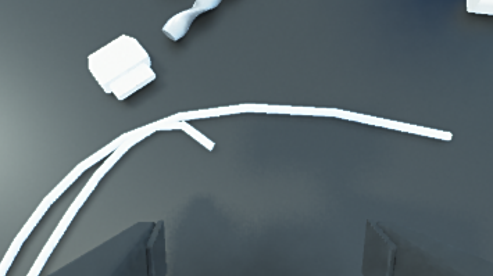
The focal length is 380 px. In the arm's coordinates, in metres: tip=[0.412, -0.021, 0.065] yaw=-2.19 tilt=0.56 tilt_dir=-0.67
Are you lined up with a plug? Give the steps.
Plug: at (121, 67)
Going straight down, the gripper lands at: (249, 257)
Offset right in the picture ≈ -0.063 m
Offset up in the picture ≈ 0.092 m
Picture right, in the arm's axes = (cos(yaw), sin(yaw)) = (cos(-2.19), sin(-2.19)) = (-0.580, -0.814)
Picture up, in the arm's axes = (-sin(yaw), cos(yaw)) = (0.814, -0.580)
Move = offset right · picture right + offset up · picture up = -0.063 · (-0.580, -0.814) + 0.092 · (0.814, -0.580) = (0.111, -0.002) m
New position = tip + move = (0.412, -0.021) + (0.111, -0.002) = (0.523, -0.023) m
Length of the move = √(0.111² + (-0.002)²) = 0.111 m
Lined up (within 0.02 m)? 0.111 ≥ 0.02, so no
